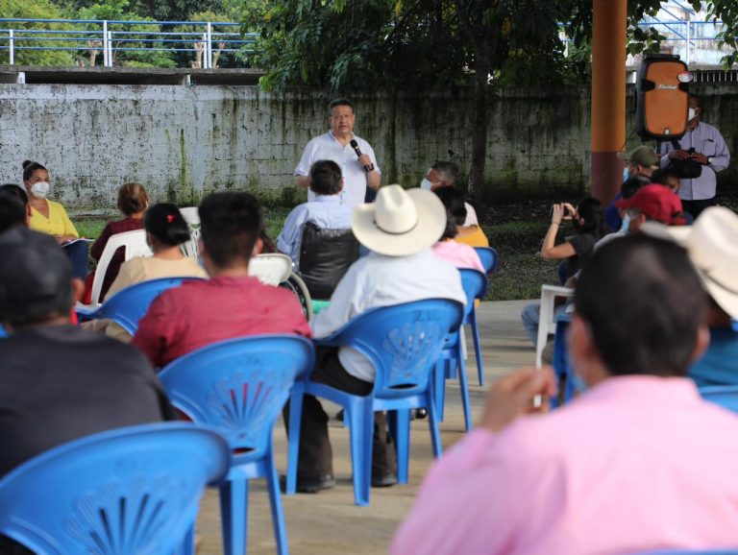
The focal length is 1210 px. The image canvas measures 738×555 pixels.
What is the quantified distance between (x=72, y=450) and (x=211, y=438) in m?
0.34

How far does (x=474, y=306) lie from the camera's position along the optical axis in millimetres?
6254

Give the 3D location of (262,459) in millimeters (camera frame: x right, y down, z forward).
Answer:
(-323, 555, 3678)

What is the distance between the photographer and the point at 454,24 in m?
14.6

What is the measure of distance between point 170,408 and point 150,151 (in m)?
13.6

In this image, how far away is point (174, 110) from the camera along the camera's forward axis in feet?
53.1

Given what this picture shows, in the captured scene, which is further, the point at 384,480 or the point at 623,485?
the point at 384,480

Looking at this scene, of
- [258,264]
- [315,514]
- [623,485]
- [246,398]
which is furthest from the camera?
[258,264]

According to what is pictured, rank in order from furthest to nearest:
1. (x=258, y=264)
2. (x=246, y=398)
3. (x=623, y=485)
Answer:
(x=258, y=264) > (x=246, y=398) > (x=623, y=485)

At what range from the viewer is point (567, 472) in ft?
4.88

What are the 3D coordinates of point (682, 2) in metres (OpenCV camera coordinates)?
(8.09, -7.10, 31.12)

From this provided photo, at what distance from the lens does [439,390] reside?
5648 mm

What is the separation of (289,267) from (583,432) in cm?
428

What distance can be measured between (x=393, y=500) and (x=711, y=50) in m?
26.5

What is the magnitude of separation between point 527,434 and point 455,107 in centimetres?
1497

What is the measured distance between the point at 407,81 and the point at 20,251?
12.9 meters

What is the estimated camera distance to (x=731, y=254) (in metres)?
3.31

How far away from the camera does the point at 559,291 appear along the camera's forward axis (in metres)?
5.64

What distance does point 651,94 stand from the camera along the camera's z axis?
919 cm

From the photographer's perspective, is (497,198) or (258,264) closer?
(258,264)

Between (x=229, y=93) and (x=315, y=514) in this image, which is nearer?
(x=315, y=514)

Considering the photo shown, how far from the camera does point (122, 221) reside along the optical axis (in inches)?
259

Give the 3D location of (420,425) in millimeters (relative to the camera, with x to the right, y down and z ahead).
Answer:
(248, 715, 5816)
